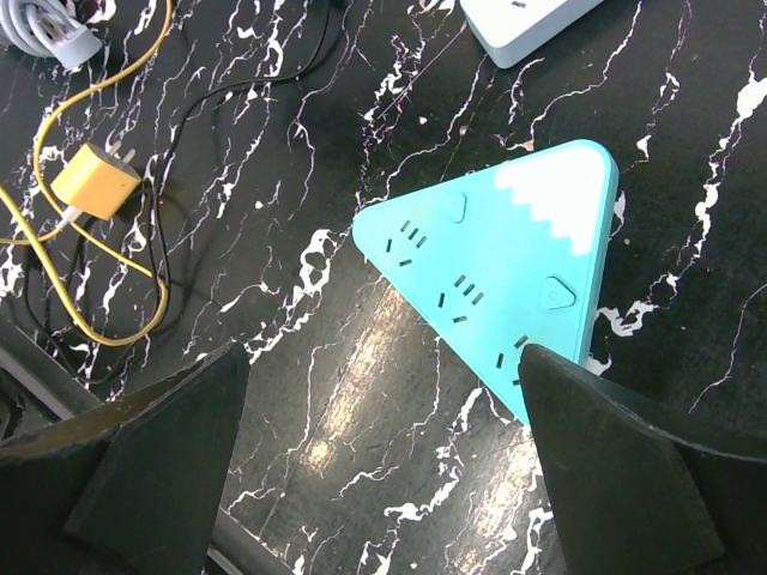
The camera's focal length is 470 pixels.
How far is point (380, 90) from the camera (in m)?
0.299
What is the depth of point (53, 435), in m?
0.078
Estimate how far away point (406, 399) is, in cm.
27.7
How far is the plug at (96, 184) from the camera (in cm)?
34.6
